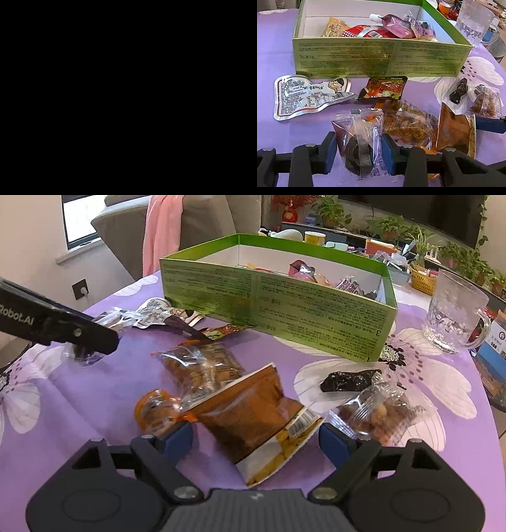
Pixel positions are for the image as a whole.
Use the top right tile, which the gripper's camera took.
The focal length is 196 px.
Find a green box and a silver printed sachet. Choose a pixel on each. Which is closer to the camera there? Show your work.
Green box: pixel (383, 59), depth ≈ 27.1 cm
Silver printed sachet: pixel (308, 97), depth ≈ 23.8 cm
Depths: 23.8 < 27.1
Answer: silver printed sachet
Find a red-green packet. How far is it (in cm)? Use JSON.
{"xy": [384, 88], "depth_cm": 25.8}
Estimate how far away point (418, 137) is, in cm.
21.0
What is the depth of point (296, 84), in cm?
25.2
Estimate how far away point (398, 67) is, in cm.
28.7
